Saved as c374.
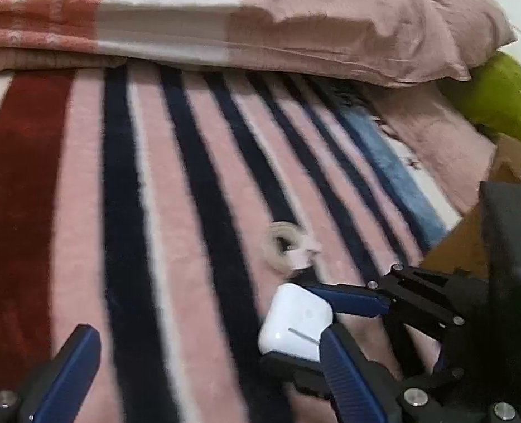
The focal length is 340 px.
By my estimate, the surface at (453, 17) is 500 mm from the camera.
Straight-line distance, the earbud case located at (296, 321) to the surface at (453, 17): 642 mm.
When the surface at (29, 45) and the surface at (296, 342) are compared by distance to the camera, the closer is the surface at (296, 342).
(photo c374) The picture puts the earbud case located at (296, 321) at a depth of 195 mm.
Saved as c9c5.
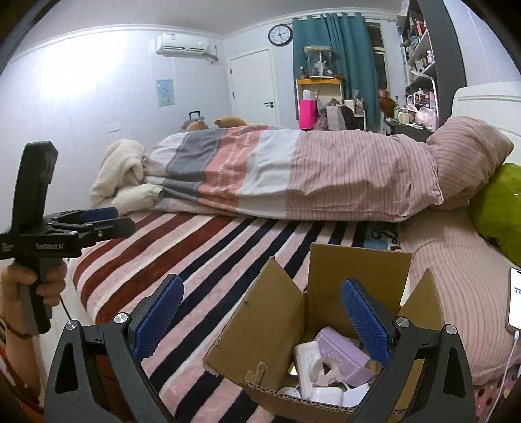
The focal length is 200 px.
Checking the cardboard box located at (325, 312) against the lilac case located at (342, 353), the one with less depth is the lilac case.
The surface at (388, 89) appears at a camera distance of 1839 mm.
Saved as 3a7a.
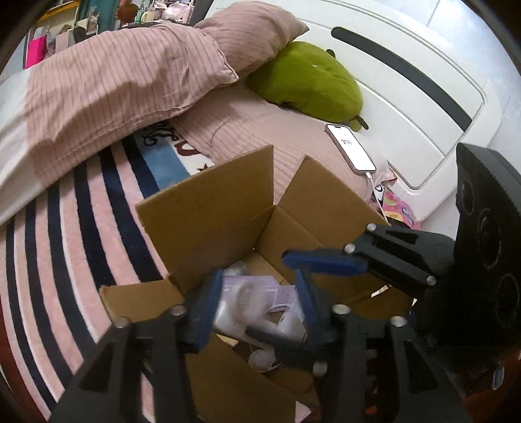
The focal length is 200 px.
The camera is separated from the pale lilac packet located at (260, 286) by 220 mm.
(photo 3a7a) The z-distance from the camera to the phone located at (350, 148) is 380 mm.
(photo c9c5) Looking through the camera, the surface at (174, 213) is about 717 mm away.
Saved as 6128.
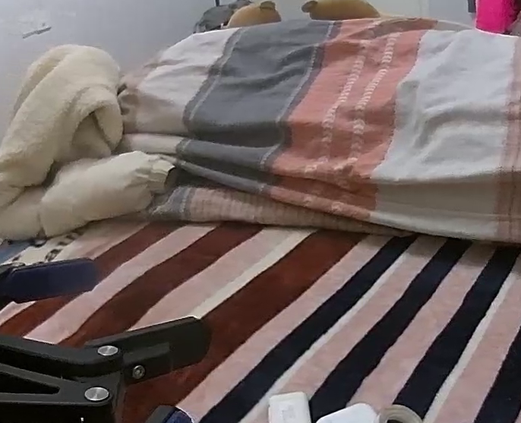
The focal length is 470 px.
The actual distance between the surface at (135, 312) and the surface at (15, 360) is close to 434 mm.
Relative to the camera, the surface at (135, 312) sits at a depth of 557 mm.
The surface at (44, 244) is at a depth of 809 mm.
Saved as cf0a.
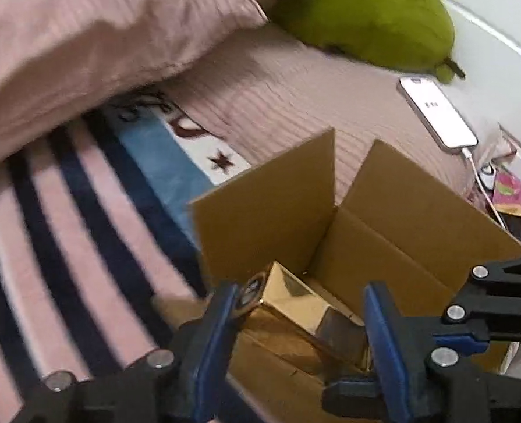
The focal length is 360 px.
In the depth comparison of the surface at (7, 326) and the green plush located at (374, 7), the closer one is the surface at (7, 326).
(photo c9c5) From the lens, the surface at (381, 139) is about 454 mm away.
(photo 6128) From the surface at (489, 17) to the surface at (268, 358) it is 2490 mm.
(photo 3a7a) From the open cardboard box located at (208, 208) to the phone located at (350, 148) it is 359 mm.
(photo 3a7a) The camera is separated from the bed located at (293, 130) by 398 mm.
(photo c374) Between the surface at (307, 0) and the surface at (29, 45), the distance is 359 mm.
